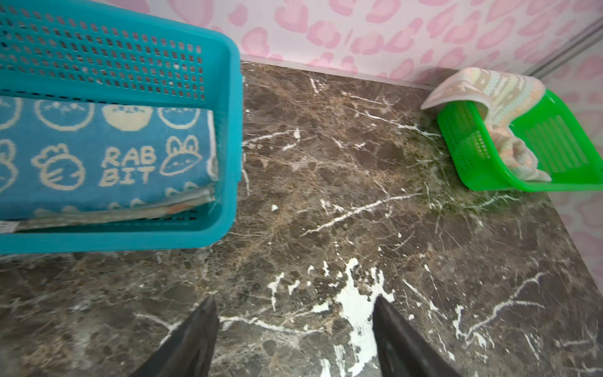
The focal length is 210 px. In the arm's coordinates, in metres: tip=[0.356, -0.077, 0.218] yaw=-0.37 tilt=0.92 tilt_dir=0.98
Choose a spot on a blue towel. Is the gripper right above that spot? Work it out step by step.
Blue towel: at (86, 156)
Spot straight below the gripper: (246, 297)
Offset right in the image: about -0.194 m
Offset up in the image: about 0.139 m
Image right, in the arm's axes = (cos(yaw), sin(yaw)) = (cos(-0.37), sin(-0.37)) = (0.932, -0.362)
Image up, in the arm's axes = (-sin(yaw), cos(yaw)) = (0.362, 0.932)
Move = offset right * image right + offset up * image up = -0.194 * (0.932, -0.362) + 0.139 * (0.362, 0.932) = (-0.130, 0.200) m
Goal = tip + move = (0.356, -0.077) + (-0.130, 0.200) = (0.226, 0.123) m
Length of the move = sqrt((-0.130)^2 + 0.200^2) = 0.239 m
Lined up (within 0.02 m)? 0.239 >= 0.02, so no
